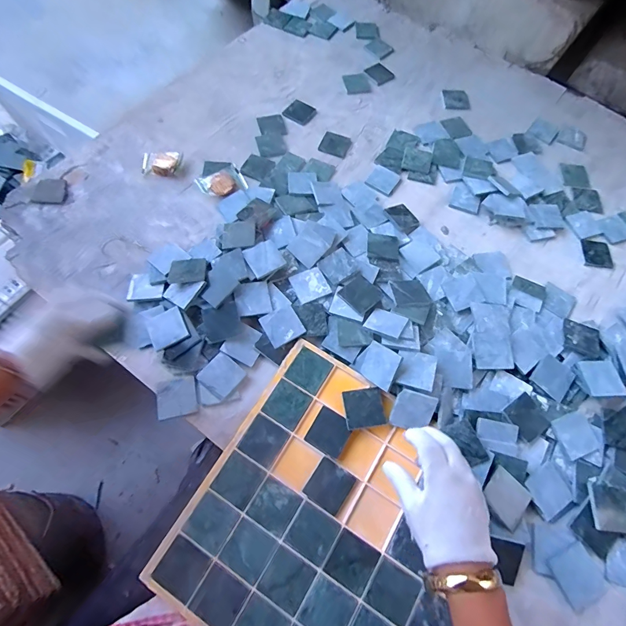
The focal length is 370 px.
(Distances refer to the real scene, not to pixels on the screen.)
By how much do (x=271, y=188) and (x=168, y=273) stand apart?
0.238m

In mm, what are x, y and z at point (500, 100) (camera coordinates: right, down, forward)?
(394, -446, 772)

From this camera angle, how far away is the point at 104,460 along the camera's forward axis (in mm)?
907

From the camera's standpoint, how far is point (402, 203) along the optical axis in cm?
65.4

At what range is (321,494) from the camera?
43.7 centimetres

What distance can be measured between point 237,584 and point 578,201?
0.797 m

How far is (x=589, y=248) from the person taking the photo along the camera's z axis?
0.625 meters

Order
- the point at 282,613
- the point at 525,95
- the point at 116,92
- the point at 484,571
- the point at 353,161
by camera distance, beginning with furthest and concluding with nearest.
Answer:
1. the point at 116,92
2. the point at 525,95
3. the point at 353,161
4. the point at 282,613
5. the point at 484,571

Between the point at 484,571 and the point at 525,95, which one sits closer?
the point at 484,571

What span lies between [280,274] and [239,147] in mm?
299

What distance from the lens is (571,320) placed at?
545 mm

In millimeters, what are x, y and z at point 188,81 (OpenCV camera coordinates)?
(-263, -489, 776)

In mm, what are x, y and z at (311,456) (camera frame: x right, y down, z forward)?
(-2, 177, 454)

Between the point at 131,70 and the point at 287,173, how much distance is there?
125.7cm

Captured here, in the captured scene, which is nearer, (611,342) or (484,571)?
(484,571)

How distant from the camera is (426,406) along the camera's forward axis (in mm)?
458

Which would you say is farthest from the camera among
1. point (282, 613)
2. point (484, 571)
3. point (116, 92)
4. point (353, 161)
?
point (116, 92)

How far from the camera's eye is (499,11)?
791 mm

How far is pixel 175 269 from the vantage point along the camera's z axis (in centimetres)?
55.3

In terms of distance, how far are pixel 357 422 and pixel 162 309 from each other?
1.048ft

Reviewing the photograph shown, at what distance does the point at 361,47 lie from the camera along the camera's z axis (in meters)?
0.823

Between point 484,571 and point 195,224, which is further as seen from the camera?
point 195,224

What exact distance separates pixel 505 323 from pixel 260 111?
606 millimetres
